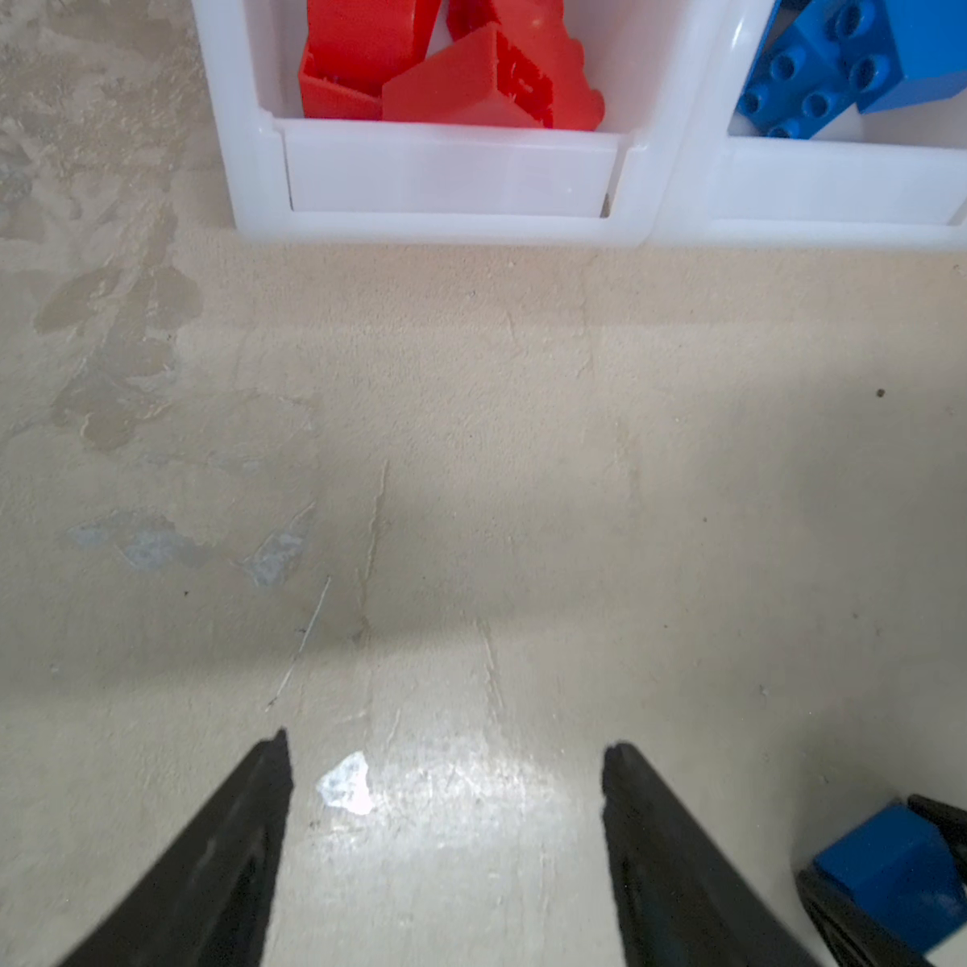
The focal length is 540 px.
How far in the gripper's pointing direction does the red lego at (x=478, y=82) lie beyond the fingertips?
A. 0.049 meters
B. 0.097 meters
B
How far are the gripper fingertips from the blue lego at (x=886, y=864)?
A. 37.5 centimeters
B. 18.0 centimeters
B
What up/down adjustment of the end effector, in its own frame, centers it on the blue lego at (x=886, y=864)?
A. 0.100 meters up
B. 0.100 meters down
B
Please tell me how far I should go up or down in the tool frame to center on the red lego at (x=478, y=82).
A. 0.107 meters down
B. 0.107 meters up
B
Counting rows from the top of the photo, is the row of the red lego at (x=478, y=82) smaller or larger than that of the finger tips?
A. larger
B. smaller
B
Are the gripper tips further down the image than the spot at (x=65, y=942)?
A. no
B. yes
A
